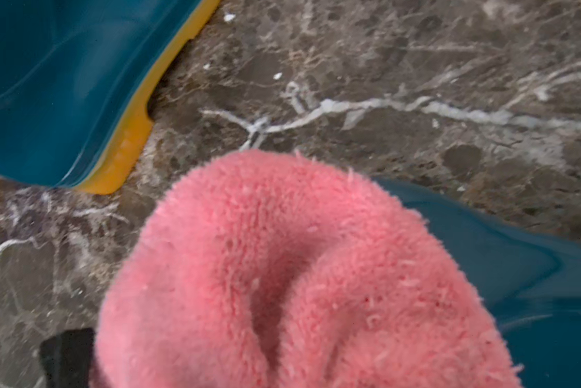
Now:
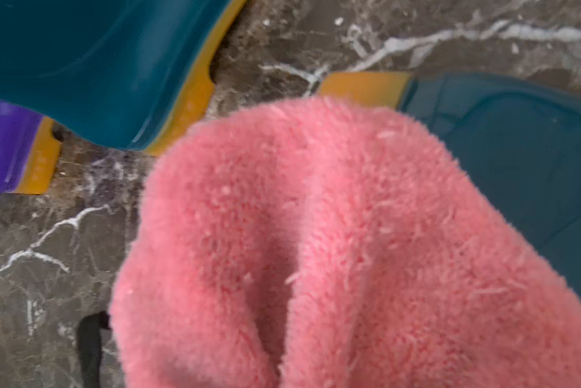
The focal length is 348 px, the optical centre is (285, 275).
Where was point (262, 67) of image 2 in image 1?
[202, 110]
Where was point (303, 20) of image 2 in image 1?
[243, 70]
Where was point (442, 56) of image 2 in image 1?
[373, 122]
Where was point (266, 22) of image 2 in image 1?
[206, 66]
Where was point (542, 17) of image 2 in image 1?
[457, 98]
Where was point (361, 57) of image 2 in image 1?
[298, 114]
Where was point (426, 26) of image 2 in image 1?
[358, 92]
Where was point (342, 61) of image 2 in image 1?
[280, 115]
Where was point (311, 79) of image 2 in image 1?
[251, 129]
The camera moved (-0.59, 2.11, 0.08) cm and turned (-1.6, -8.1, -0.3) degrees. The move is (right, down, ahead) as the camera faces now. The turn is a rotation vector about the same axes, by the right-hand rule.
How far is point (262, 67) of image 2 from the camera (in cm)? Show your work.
Match in image 1: (202, 110)
Lens distortion: small, but non-square pixels can throw off triangulation
Depth by eye ≈ 22.9 cm
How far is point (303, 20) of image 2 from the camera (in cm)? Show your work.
Match in image 1: (243, 70)
Lens distortion: small, but non-square pixels can throw off triangulation
Depth by eye ≈ 21.4 cm
